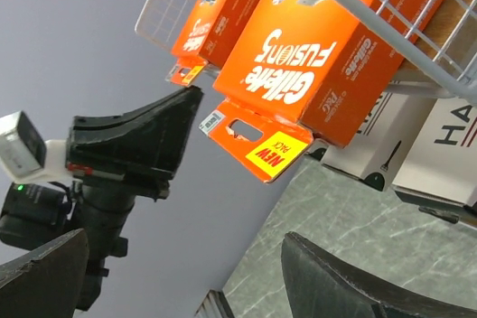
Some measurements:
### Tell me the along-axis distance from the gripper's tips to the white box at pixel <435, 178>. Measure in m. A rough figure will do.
0.08

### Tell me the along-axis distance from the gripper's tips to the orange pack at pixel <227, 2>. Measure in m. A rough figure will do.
0.19

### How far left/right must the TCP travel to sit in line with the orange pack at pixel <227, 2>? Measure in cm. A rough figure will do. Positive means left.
-3

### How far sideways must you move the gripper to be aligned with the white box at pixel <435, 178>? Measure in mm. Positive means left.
-164

